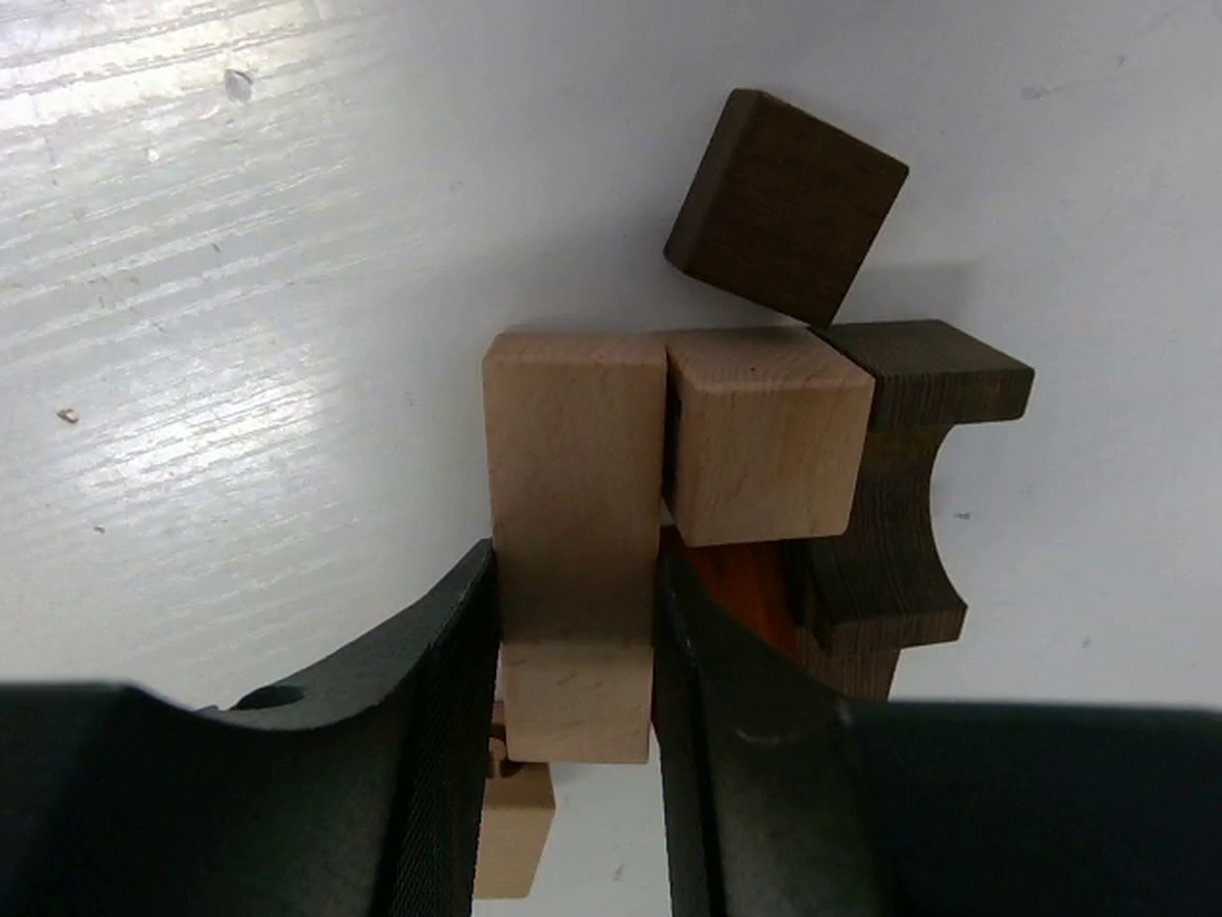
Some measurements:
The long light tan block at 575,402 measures 3 centimetres across.
